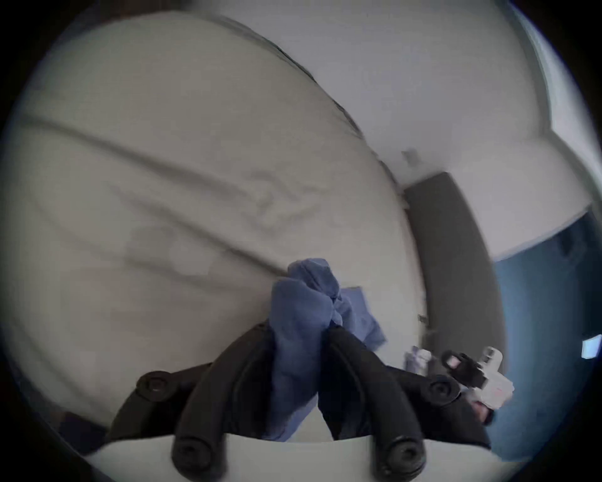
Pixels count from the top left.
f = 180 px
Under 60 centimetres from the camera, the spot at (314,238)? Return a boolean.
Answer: true
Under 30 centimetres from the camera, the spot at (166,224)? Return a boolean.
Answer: true
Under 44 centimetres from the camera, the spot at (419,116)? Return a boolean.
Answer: false
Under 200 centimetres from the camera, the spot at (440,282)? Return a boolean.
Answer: true
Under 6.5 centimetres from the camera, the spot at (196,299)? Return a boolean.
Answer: false
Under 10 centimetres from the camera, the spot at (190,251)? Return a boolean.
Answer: false
